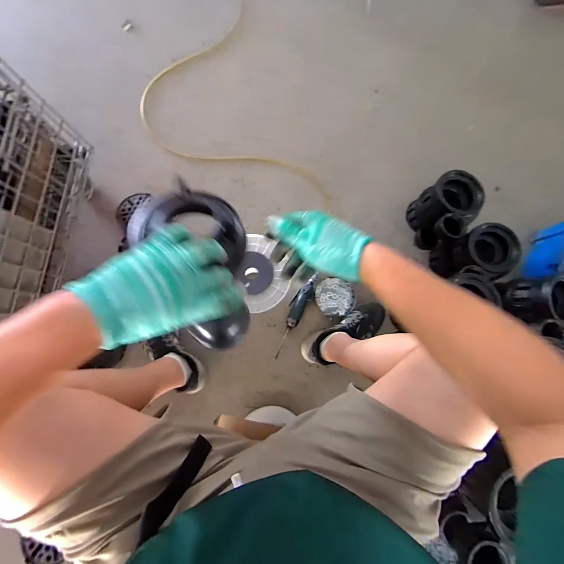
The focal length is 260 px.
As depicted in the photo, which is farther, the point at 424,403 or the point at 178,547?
the point at 424,403

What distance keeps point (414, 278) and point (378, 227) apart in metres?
0.71

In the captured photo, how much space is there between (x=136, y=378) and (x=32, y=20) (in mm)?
1396

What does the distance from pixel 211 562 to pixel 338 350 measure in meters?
0.53

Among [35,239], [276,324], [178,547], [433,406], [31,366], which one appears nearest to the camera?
[31,366]

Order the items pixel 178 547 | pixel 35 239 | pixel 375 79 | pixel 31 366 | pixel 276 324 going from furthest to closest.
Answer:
pixel 375 79 → pixel 276 324 → pixel 35 239 → pixel 178 547 → pixel 31 366

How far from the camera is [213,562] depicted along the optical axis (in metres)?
0.24

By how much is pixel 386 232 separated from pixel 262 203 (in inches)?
17.37

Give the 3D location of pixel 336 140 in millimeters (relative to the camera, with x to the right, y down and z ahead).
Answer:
(238, -622, 1150)

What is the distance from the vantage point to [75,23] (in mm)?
985

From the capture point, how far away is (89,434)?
13.12 inches

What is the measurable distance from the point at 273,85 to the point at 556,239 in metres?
1.17

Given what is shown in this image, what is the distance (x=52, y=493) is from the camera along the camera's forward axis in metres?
0.31

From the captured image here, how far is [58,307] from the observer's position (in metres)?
0.23

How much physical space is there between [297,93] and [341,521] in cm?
133.3

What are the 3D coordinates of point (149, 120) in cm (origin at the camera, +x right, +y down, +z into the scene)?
(-47.3, -57.9, 93.6)

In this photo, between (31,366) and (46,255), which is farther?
(46,255)

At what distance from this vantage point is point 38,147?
0.57 meters

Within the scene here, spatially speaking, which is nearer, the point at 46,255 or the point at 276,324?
the point at 46,255

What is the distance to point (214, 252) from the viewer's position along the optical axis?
0.990 feet

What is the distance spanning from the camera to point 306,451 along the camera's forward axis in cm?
42.0

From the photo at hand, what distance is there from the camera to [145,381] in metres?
0.50

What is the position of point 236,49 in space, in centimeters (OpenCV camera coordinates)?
(-17.5, -89.6, 100.7)
